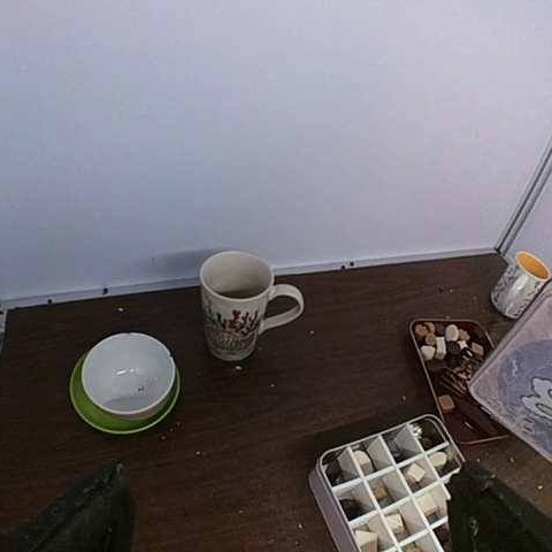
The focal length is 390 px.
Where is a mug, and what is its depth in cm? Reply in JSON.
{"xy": [237, 301], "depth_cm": 45.3}
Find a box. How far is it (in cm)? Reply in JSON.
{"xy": [326, 497], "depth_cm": 39.2}
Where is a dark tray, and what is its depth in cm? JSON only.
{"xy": [473, 428], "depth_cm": 52.1}
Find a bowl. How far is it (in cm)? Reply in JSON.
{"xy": [128, 374], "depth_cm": 47.5}
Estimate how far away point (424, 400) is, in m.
0.553
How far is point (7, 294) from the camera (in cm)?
55.1
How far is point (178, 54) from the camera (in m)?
0.419
